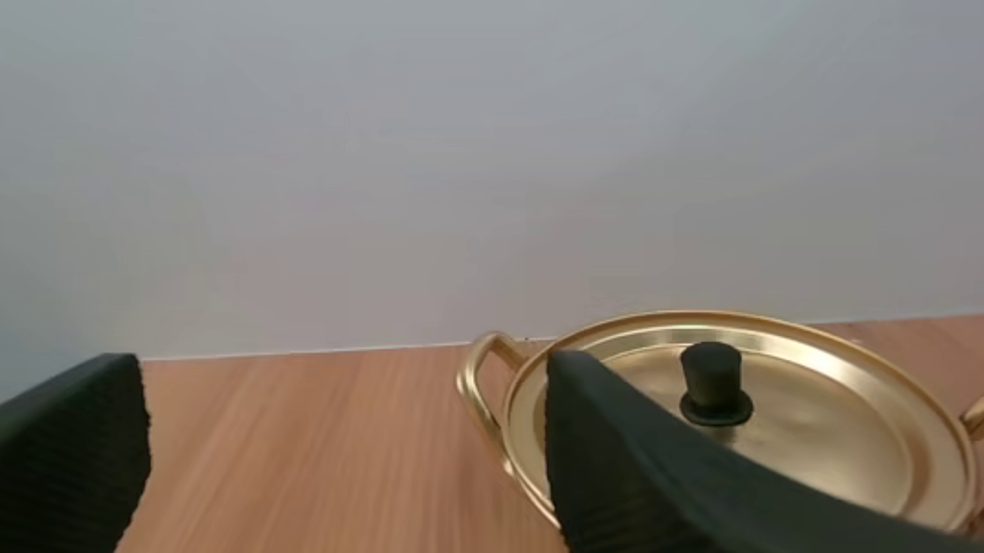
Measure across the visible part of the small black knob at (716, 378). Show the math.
True size ≈ 3.1 cm
Endpoints: (716, 342), (716, 425)
Size in the image = 425 - 342 = 83 px
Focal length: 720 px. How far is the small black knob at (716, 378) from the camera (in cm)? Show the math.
Depth = focal length × true size / size in the image = 720 × 3.1 / 83 = 26.9 cm
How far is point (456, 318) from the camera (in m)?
0.505
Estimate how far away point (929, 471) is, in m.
0.245
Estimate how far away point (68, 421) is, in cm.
9.5
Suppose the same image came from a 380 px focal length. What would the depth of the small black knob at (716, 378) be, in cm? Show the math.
Depth = focal length × true size / size in the image = 380 × 3.1 / 83 = 14.2 cm
